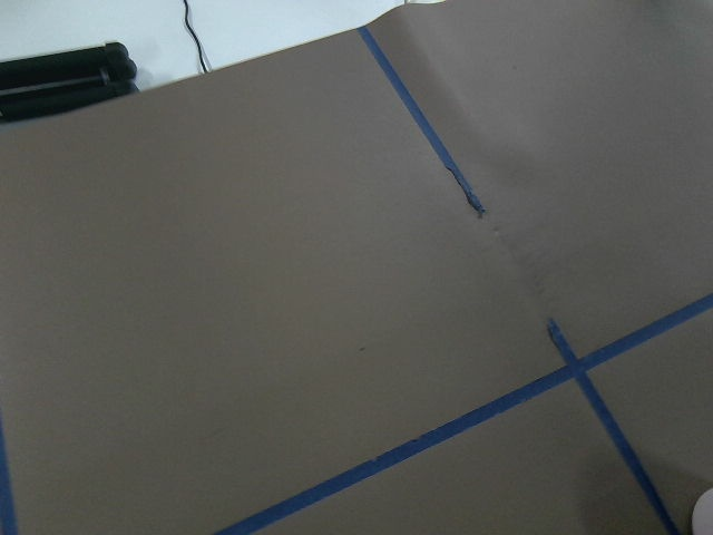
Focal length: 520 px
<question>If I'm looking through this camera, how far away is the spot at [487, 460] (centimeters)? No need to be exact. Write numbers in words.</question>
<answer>thirty-six centimetres</answer>
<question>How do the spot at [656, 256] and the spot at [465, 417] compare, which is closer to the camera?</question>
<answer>the spot at [465, 417]</answer>
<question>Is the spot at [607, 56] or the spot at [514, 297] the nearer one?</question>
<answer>the spot at [514, 297]</answer>
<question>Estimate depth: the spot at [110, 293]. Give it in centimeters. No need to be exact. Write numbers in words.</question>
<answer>forty-one centimetres</answer>
